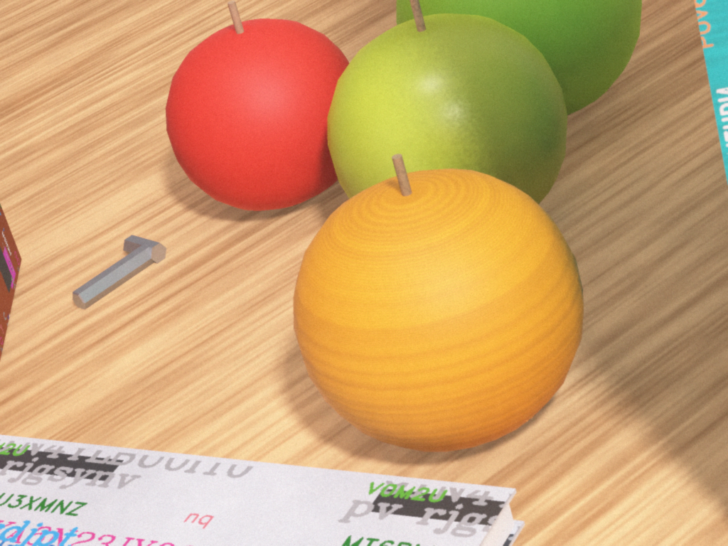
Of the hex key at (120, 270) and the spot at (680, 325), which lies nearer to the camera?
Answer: The spot at (680, 325).
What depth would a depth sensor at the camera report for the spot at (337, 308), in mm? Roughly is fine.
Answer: About 466 millimeters.
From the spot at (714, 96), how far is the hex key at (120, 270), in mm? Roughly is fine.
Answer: About 289 millimeters.
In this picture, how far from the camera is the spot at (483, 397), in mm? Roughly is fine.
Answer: About 464 millimeters.
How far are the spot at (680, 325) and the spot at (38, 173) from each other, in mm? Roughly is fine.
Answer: About 278 millimeters.
